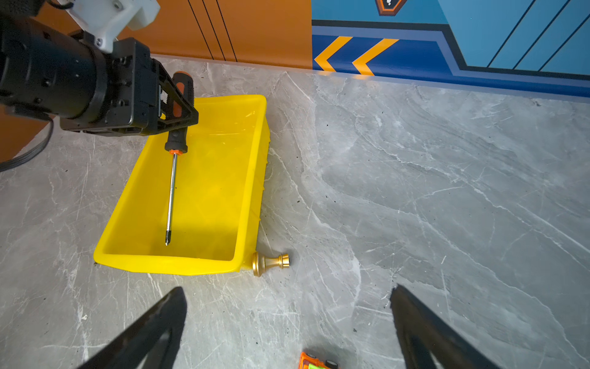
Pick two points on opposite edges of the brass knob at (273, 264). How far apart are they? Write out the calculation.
Real span ~ 4.6 cm
Edges: (252, 264), (289, 264)
Span in the image = 289 - 252 = 37 px
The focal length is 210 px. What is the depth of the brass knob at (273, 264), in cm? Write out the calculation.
Distance = focal length * real span / span in the image = 210 * 4.6 / 37 = 26.1 cm
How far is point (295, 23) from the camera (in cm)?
41.8
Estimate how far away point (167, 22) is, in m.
0.515
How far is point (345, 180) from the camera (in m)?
0.322
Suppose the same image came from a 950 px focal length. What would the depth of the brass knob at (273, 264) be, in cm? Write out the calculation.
Distance = focal length * real span / span in the image = 950 * 4.6 / 37 = 118.1 cm
